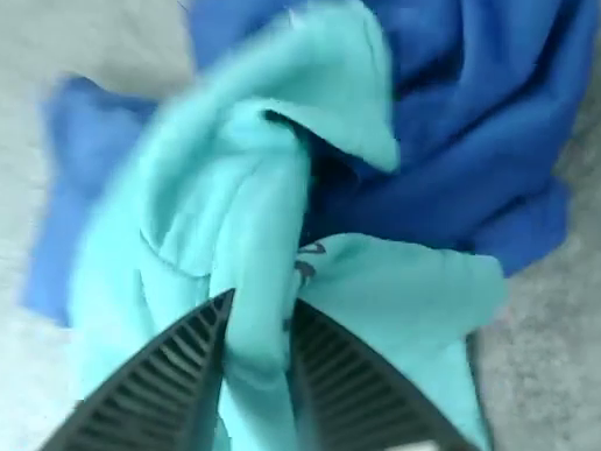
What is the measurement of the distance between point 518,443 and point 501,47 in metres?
0.147

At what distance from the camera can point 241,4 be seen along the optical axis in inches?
8.19

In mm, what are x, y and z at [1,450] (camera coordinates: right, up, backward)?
(-177, -133, -311)

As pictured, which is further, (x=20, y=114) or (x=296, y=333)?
(x=20, y=114)

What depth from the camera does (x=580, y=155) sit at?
0.192m

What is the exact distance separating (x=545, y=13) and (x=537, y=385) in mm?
133

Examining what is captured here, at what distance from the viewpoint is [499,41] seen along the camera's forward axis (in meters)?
0.167

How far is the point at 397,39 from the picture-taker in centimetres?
18.0

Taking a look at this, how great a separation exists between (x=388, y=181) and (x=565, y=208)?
2.75 inches

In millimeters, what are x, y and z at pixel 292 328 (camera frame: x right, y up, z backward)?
(-2, -24, -121)

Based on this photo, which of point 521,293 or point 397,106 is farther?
point 521,293

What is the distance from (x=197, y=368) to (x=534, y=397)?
0.504 ft

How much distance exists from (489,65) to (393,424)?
0.399 feet

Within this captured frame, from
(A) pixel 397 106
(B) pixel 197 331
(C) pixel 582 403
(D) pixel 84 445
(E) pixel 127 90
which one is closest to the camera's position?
(D) pixel 84 445

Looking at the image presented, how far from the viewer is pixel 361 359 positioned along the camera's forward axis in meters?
0.105

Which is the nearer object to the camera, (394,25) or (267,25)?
(394,25)

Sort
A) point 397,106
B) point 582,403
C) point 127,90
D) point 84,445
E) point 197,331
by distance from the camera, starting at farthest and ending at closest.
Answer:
point 127,90, point 582,403, point 397,106, point 197,331, point 84,445

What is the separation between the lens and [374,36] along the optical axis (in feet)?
0.519

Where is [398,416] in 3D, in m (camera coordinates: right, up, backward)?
(0.016, -0.032, -0.089)

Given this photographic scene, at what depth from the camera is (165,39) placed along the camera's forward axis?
0.249 meters

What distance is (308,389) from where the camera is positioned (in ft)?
0.327

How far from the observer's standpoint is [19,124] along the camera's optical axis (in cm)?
28.8

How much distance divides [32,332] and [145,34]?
0.176 m
